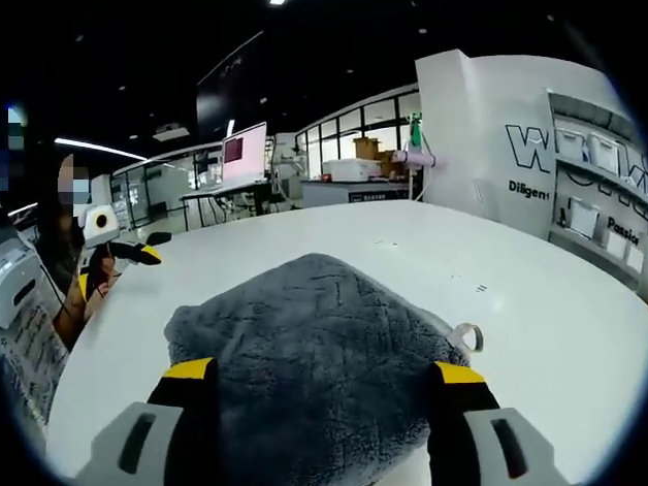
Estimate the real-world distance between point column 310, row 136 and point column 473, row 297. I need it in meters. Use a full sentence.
Measured in 3D, the distance from point column 310, row 136 to point column 473, row 297 is 6.82 meters.
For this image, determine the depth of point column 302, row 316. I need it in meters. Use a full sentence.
The z-distance from the camera to point column 302, row 316 is 0.13 meters.
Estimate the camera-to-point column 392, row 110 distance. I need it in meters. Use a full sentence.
From where the picture was taken, point column 392, row 110 is about 3.38 meters away.
